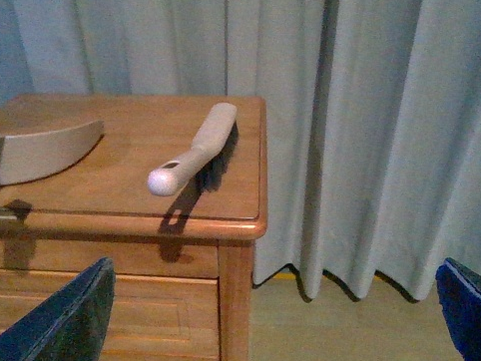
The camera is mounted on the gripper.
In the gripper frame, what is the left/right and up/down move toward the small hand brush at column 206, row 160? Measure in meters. 0.046 meters left; 0.120 meters down
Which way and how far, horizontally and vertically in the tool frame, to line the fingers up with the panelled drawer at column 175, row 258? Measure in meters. 0.085 meters left; 0.237 meters down
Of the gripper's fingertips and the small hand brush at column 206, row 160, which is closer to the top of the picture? the small hand brush at column 206, row 160
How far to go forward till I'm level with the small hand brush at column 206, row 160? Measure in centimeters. 30.3 centimeters
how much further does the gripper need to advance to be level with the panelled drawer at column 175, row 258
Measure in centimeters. 28.1 centimeters
